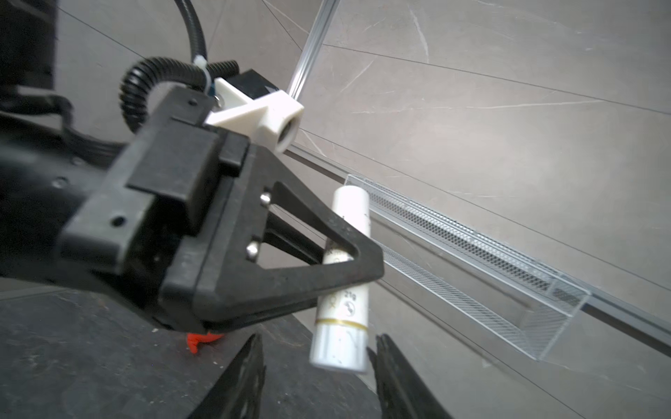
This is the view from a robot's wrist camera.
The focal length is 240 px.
Query: I want to know how far pixel (215, 28) is from the camera. Tell me briefly.
Result: About 0.53m.
Query: How far away does pixel (319, 78) sit from the point where this was shot? Tell me briefly.
Result: That's 0.76m.
Query: Let me know the depth of pixel (489, 70). Tell me briefly.
Result: Close to 0.54m.
Query: Of pixel (588, 74) and pixel (83, 196), which one is farther from the camera? Tell me briefly.
Result: The farther one is pixel (588, 74).
Query: is pixel (502, 344) closer than 0.2m to the camera
(yes/no)
Result: no
